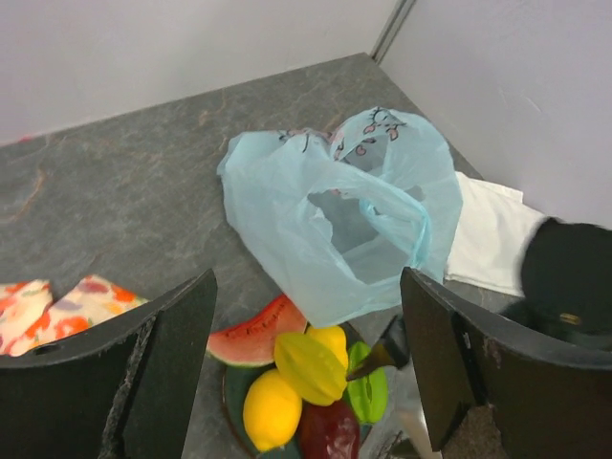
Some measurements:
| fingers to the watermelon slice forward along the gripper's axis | 10 centimetres |
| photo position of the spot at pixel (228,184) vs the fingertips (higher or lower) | higher |
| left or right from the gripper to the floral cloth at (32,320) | left |
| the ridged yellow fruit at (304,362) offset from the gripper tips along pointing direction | 7 centimetres |
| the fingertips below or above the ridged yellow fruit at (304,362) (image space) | above |
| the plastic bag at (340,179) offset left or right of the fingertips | right 3 centimetres |
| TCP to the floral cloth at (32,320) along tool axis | 10 centimetres |
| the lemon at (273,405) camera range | 42 centimetres |
